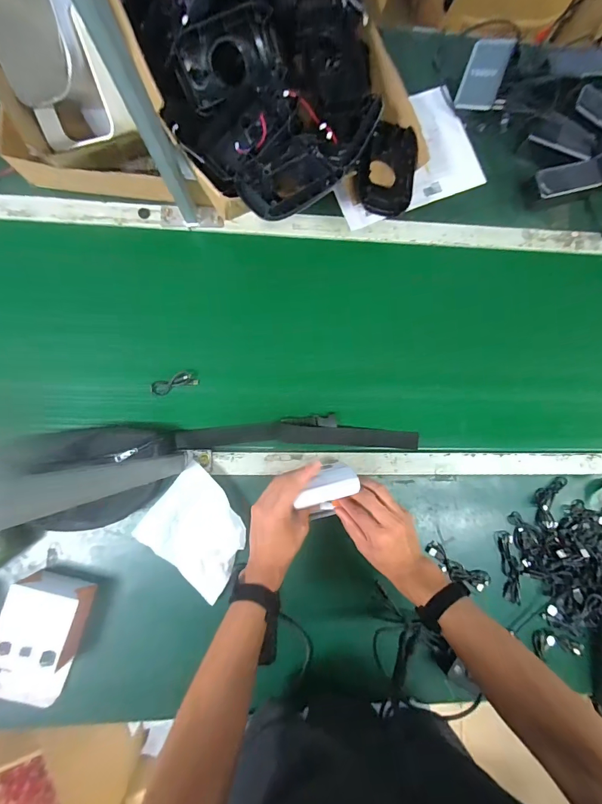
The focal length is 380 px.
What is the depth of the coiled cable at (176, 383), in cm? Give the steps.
Edges: (151, 391), (198, 375)
Physical size ≈ 8.7 cm
Size in the image = √((198 - 151)² + (391 - 375)²) = 50 px
Distance from the camera = focal length · physical size / size in the image = 380 · 8.7 / 50 = 66.1 cm
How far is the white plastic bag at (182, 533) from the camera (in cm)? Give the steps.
Edges: (148, 509), (229, 581)
Physical size ≈ 18.0 cm
Size in the image = √((229 - 148)² + (581 - 509)²) = 108 px
Distance from the camera = focal length · physical size / size in the image = 380 · 18.0 / 108 = 63.3 cm
